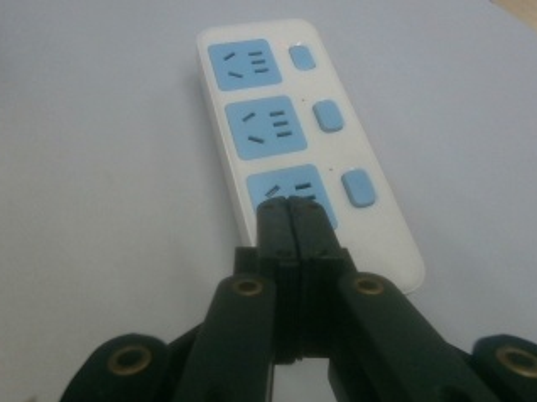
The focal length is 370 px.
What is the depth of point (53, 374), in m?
0.154
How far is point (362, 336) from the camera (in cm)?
6.1
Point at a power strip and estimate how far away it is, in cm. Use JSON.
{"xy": [296, 151], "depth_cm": 17.5}
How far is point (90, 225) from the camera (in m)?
0.183
